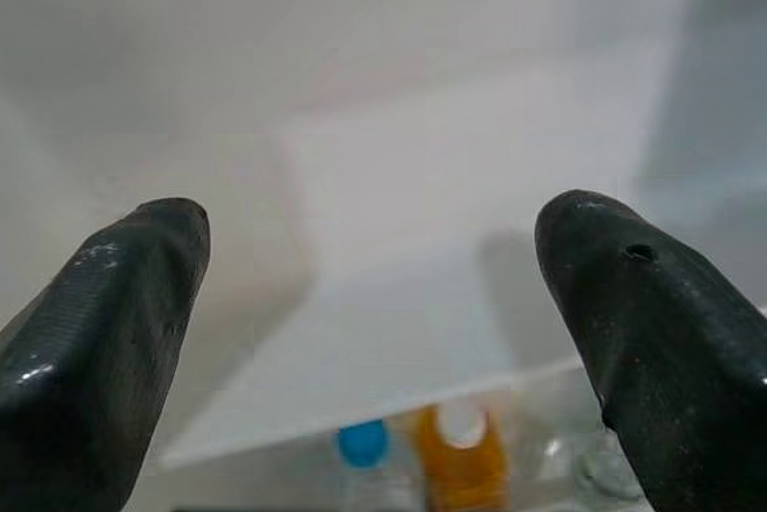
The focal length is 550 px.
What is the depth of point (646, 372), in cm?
6.8
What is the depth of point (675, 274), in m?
0.07
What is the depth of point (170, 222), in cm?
8.3
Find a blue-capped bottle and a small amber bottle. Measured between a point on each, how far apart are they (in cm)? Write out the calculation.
Blue-capped bottle: at (385, 485), depth ≈ 36.8 cm
Small amber bottle: at (460, 445), depth ≈ 36.9 cm
Difference across the image ≈ 5.7 cm
Depth difference = 36.9 - 36.8 = 0.1 cm
Distance = sqrt(difference across the image^2 + depth difference^2) = sqrt(5.7^2 + 0.1^2) = 5.7 cm
